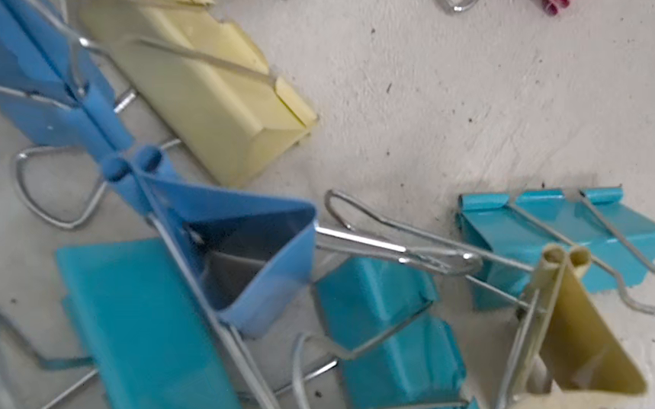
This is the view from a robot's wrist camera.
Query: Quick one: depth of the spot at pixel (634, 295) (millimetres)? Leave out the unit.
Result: 129
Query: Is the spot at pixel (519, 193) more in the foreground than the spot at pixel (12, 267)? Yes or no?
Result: no
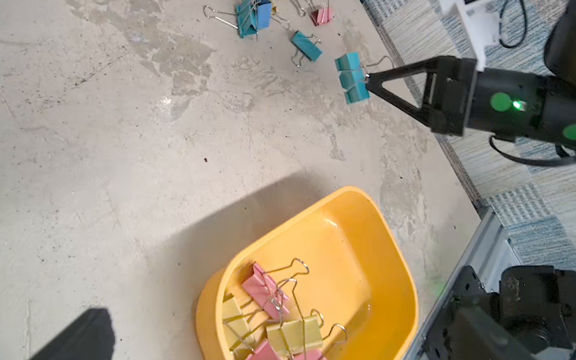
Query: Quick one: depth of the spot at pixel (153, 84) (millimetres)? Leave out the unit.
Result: 374
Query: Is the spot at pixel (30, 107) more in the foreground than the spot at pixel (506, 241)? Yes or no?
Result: yes
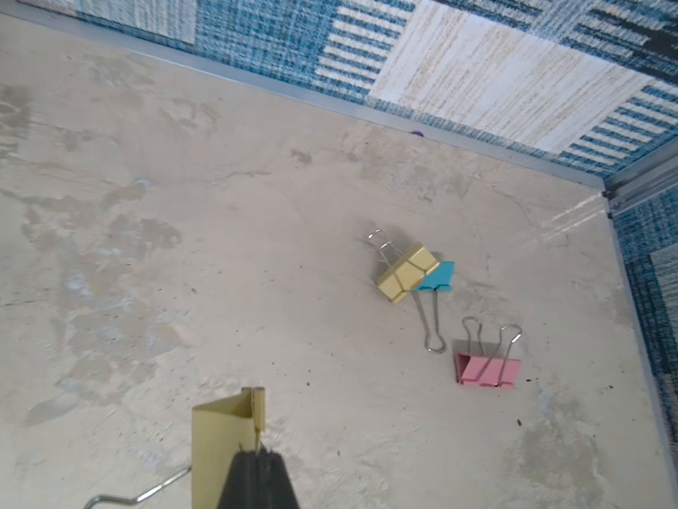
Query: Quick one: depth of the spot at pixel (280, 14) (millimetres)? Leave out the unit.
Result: 394
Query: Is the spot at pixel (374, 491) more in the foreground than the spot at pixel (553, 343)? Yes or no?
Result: yes
